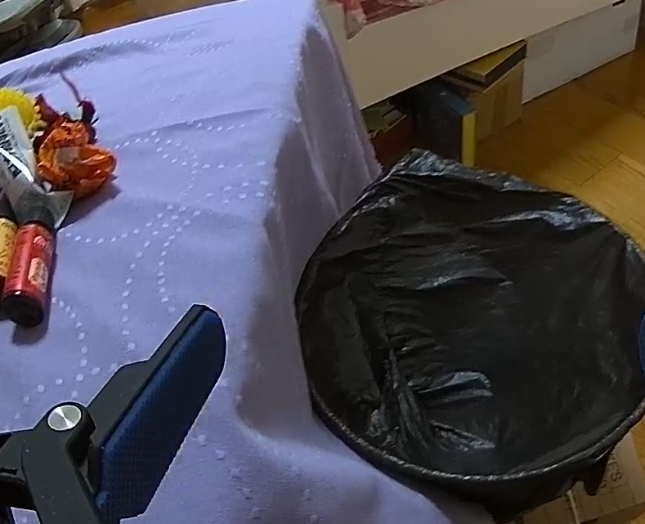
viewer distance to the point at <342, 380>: 35.8 centimeters
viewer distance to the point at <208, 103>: 32.5 centimeters
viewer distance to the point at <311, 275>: 38.2 centimeters
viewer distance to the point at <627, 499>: 43.0 centimeters
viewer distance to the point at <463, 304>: 41.8 centimeters
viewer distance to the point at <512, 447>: 31.4 centimeters
